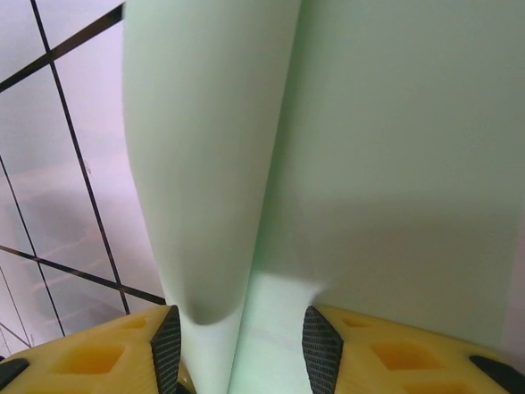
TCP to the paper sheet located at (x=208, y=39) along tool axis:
0.019 metres
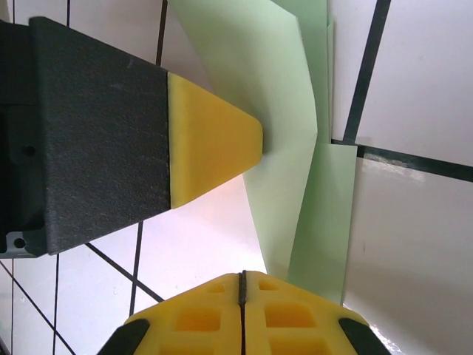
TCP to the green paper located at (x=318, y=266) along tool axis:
0.011 metres
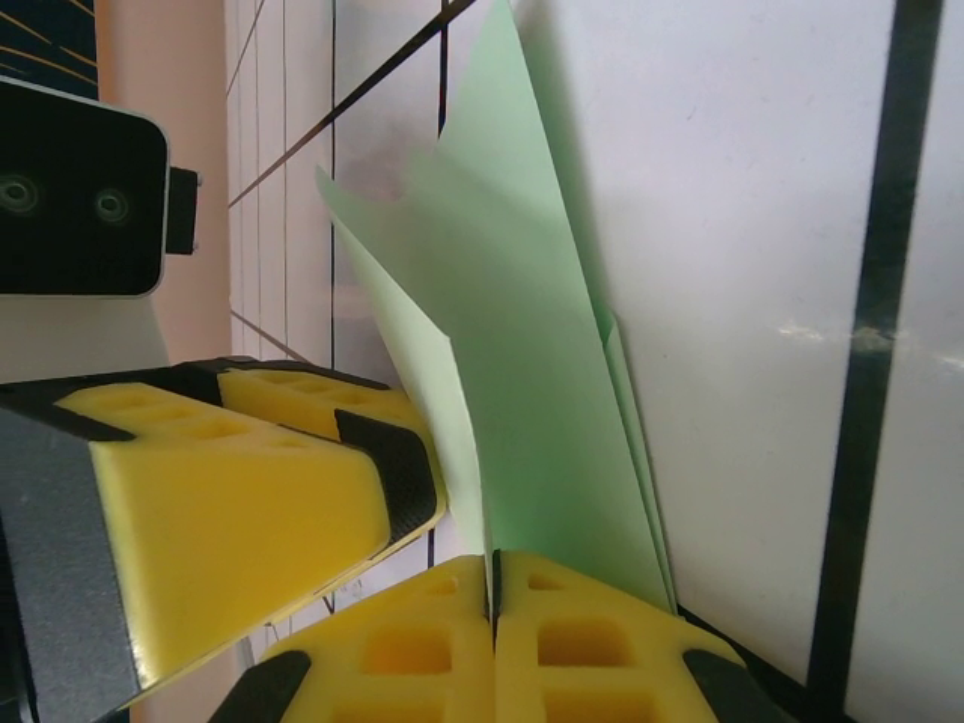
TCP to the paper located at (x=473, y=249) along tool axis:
0.046 metres
